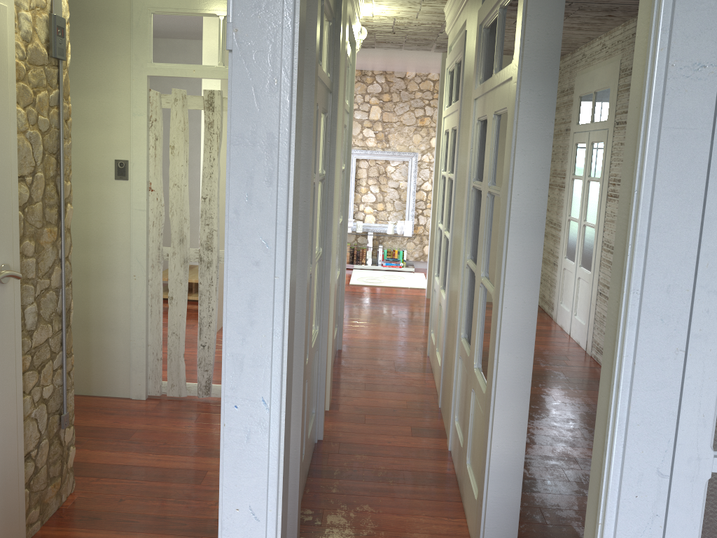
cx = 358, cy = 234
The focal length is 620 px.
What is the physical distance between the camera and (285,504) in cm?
138

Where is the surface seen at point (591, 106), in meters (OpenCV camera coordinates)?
(2.30, -1.27, 6.13)

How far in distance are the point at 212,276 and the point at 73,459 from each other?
1359 millimetres

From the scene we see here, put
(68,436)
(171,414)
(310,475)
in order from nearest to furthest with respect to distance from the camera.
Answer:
(68,436) < (310,475) < (171,414)

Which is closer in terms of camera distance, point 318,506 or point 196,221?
point 318,506

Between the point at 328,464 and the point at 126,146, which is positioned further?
the point at 126,146

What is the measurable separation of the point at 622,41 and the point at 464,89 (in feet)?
7.35

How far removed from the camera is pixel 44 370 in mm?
2766

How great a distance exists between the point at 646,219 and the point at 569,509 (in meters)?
2.50

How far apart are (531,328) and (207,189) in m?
2.46

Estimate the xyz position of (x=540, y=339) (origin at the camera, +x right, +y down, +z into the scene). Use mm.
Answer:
(1823, 1050, 6196)

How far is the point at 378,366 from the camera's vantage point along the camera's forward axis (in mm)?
5166

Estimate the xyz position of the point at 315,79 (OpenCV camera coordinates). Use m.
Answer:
(-0.16, -0.59, 2.37)

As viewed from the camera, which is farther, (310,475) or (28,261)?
(310,475)

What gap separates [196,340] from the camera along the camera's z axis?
563 cm

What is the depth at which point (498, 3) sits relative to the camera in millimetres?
2905

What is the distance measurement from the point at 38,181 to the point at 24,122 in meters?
0.26

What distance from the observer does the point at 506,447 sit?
2511mm

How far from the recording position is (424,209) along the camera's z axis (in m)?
9.63

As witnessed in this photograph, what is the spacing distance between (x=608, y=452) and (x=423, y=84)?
8.56m

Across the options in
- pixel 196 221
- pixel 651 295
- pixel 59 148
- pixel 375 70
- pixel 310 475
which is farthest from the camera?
pixel 375 70

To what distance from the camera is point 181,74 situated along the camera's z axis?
3971 millimetres

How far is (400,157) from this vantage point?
31.2ft
